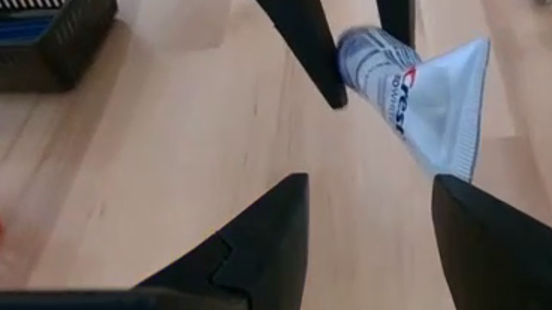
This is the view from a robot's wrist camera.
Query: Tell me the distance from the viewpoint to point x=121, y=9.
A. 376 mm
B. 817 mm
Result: A. 376 mm
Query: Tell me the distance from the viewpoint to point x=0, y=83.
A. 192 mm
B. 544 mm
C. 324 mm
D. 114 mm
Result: C. 324 mm
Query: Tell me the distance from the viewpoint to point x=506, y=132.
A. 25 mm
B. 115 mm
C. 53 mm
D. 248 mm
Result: D. 248 mm
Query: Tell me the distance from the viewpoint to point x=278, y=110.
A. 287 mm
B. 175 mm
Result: A. 287 mm
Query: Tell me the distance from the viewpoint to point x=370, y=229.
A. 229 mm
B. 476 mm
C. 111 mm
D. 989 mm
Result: A. 229 mm
